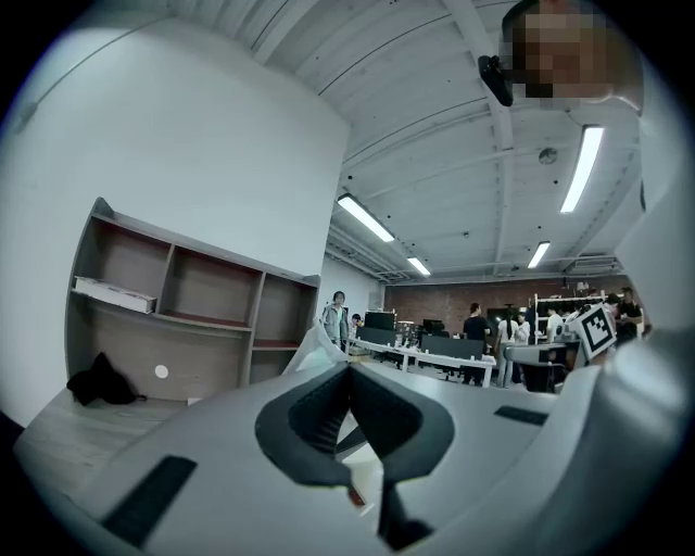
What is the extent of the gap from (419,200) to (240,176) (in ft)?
7.97

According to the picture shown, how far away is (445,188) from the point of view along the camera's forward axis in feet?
6.21

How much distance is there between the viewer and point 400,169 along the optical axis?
5.854ft

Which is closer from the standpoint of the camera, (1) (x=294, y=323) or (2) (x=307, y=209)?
(1) (x=294, y=323)

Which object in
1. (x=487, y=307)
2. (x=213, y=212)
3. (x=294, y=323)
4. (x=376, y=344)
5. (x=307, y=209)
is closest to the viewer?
(x=213, y=212)

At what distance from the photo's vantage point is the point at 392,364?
13.599ft

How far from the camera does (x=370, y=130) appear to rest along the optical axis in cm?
134.4

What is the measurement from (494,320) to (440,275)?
6.887 feet

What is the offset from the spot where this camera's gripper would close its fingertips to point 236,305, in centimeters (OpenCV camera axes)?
(-45.9, 5.3, 48.0)

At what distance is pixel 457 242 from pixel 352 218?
2358 mm

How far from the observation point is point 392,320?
2672 millimetres

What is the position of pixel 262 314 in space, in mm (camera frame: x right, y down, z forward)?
(-371, 154, 666)

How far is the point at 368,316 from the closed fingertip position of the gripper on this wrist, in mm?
3067

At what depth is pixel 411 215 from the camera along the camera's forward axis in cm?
264.5

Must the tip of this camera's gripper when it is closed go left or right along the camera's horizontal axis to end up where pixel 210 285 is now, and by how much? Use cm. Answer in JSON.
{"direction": "left", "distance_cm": 53.1}

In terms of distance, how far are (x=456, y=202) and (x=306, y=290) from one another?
2605mm

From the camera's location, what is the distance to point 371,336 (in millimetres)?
2818

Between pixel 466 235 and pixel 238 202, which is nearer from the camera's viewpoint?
pixel 238 202

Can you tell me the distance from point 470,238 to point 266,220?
372.5 cm

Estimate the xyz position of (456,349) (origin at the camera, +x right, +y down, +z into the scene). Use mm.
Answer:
(1465, 924, 1829)

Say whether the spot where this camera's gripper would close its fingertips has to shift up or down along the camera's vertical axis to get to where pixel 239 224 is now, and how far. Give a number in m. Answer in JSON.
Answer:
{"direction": "up", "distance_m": 0.291}

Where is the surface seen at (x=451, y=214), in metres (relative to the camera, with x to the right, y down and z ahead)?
(1.772, -1.105, 2.370)

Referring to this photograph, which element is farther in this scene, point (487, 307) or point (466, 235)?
point (487, 307)

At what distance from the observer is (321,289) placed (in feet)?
14.52

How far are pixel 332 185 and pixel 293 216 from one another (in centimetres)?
43.6

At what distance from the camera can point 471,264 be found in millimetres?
3734

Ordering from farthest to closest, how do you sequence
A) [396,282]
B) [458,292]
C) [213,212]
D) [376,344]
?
[396,282]
[458,292]
[376,344]
[213,212]
